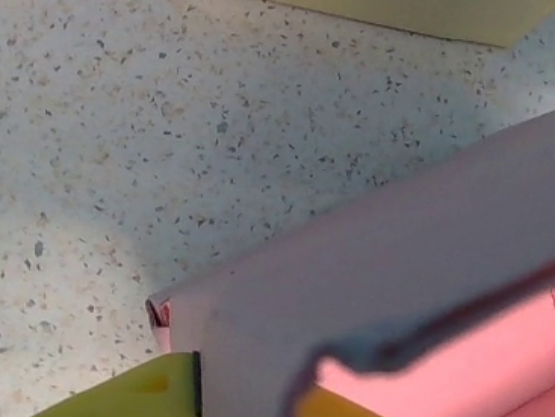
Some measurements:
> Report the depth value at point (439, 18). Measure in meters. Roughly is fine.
approx. 0.25 m
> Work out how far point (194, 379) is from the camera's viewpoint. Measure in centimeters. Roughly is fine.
approx. 8 cm
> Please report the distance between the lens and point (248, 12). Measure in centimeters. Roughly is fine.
approx. 25 cm
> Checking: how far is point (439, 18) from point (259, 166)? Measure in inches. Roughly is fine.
approx. 4 in
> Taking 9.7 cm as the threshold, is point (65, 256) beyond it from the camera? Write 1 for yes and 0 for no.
1
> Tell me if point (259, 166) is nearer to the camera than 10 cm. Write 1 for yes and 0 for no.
0
